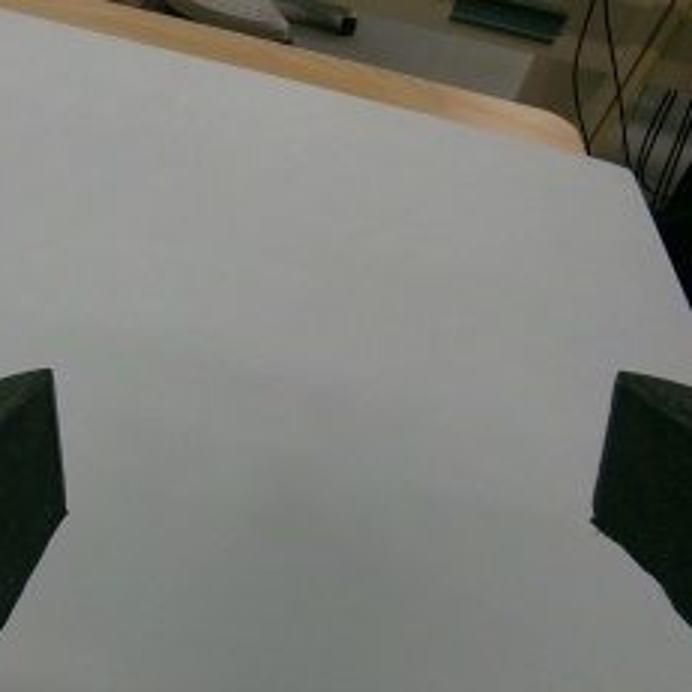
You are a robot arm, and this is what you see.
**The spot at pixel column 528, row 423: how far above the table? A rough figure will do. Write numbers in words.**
zero centimetres

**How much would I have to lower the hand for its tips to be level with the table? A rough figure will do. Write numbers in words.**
seven centimetres

